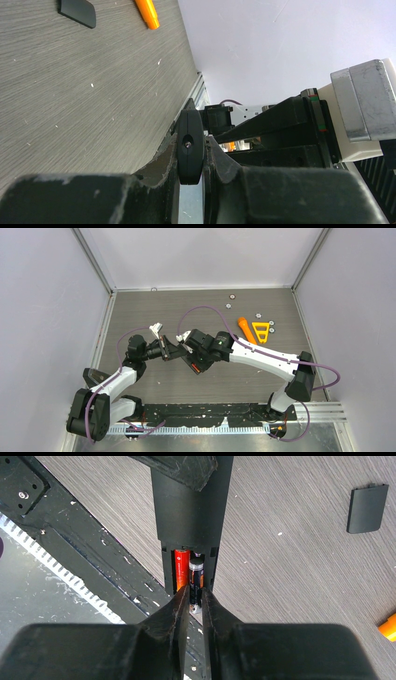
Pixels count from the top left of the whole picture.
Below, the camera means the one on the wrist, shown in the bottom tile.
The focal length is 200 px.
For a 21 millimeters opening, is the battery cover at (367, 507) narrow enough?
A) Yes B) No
B
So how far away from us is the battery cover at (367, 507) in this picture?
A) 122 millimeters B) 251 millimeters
B
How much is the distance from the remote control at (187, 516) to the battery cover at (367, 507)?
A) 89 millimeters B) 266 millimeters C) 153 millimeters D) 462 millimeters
B
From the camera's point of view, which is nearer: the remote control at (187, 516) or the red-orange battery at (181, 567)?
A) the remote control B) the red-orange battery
A
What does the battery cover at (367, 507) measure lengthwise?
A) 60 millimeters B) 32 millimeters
A
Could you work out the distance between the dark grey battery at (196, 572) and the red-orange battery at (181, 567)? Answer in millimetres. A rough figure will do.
10 millimeters
